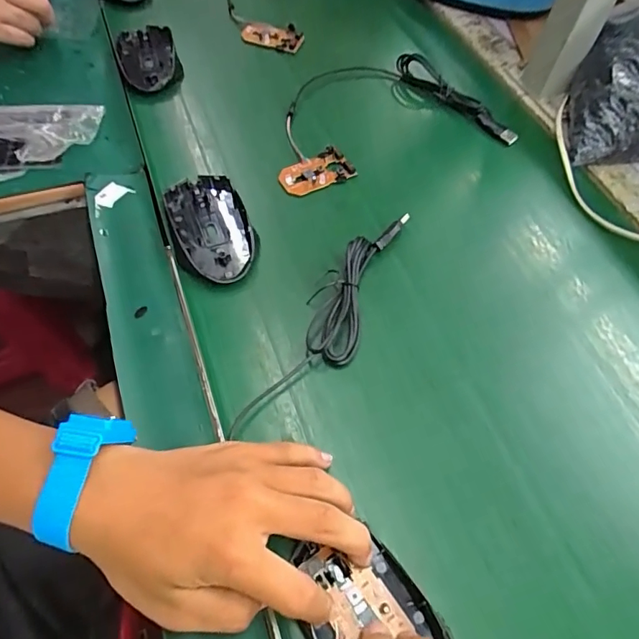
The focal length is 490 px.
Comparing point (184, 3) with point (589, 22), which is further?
point (184, 3)

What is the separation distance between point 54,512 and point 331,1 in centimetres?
70.7

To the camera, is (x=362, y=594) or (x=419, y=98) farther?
(x=419, y=98)

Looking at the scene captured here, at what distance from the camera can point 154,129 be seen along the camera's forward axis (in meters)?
0.471

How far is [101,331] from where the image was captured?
1026mm

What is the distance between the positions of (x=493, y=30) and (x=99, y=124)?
19.16 inches

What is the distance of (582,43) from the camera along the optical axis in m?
0.482

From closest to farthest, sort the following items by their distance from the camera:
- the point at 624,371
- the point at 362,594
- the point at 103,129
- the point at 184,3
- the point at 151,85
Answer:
the point at 362,594
the point at 624,371
the point at 103,129
the point at 151,85
the point at 184,3

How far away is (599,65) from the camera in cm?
48.8

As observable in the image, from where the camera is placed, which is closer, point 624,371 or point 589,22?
point 624,371

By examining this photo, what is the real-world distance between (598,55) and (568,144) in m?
0.094

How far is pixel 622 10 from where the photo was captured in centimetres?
52.0

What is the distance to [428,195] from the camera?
2.049 feet

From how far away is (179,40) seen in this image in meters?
0.569

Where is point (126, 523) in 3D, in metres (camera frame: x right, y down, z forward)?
(-0.093, 0.098, 0.234)

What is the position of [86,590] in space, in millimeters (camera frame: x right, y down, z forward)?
(-193, 224, 402)

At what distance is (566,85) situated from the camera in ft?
1.718

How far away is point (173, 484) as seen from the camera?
0.246 m

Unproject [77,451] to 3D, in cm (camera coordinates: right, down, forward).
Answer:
(-12.2, 6.7, 24.5)

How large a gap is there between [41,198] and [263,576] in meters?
0.367

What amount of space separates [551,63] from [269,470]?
492 millimetres

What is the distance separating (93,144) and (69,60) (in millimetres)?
157

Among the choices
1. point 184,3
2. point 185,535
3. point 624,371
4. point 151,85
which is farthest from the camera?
point 184,3
